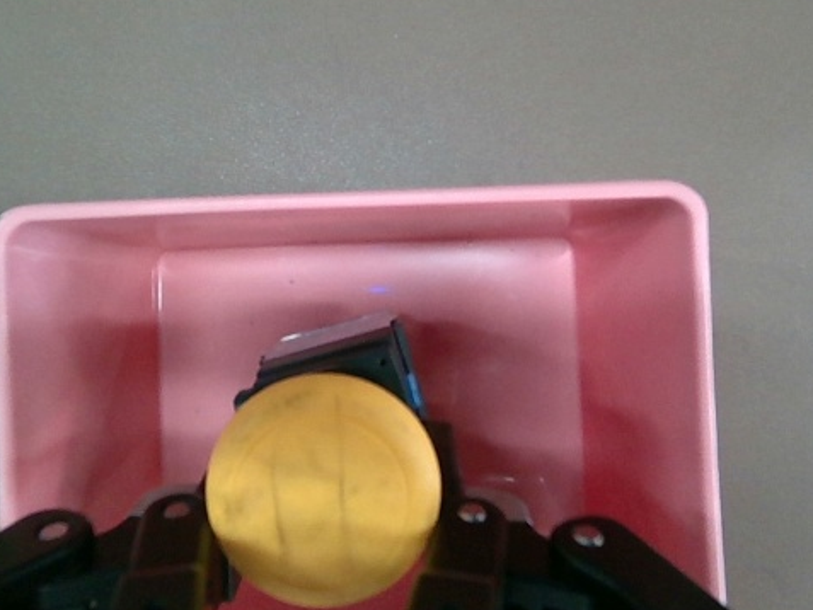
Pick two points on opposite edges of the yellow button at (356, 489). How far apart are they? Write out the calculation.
True size ≈ 4.1 cm
Edge pixels: (207, 489), (440, 489)
Size in pixels = 440 − 207 = 233 px
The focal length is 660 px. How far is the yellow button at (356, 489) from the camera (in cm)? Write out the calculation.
Depth = focal length × true size / size in pixels = 660 × 4.1 / 233 = 11.6 cm
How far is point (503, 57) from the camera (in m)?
0.204
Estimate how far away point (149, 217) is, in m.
0.137
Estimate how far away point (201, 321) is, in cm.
19.8
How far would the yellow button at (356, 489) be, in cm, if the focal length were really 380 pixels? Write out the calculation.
Depth = focal length × true size / size in pixels = 380 × 4.1 / 233 = 6.7 cm
